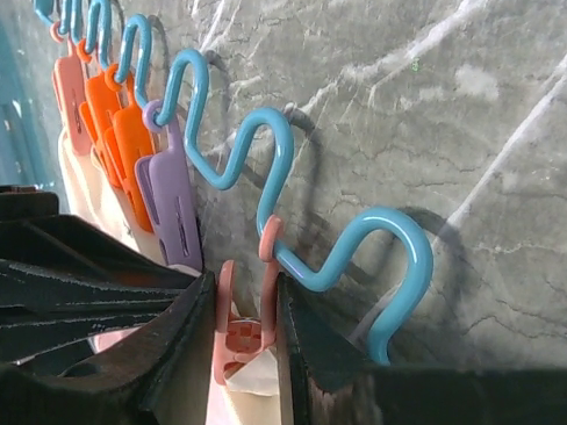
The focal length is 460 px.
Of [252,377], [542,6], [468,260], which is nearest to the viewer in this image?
[542,6]

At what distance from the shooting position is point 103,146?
23.0cm

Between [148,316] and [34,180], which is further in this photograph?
[34,180]

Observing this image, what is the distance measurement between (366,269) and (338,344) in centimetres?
3.4

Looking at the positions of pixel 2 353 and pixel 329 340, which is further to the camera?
pixel 2 353

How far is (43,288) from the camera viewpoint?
146 millimetres

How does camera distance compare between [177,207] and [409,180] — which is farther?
[177,207]

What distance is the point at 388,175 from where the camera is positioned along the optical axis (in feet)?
0.349

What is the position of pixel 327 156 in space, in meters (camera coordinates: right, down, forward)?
(0.011, -0.015, 0.122)

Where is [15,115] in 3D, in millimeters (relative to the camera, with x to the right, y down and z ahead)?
(-327, -118, 542)

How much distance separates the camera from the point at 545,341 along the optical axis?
0.085m

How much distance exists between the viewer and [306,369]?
2.89 inches

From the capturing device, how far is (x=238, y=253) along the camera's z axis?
17.4 centimetres

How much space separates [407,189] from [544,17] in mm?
41

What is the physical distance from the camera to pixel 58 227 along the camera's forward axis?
0.190 metres

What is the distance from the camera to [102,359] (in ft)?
0.257

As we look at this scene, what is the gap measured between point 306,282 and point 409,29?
6.4cm

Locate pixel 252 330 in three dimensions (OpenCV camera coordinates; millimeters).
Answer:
(-11, 40, 154)

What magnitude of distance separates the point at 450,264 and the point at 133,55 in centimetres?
17.6

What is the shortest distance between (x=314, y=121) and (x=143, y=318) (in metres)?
0.095

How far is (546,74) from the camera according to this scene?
7.5 cm

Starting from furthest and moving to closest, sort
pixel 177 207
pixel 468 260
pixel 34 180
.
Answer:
pixel 34 180
pixel 177 207
pixel 468 260

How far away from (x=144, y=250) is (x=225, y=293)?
9.5 centimetres
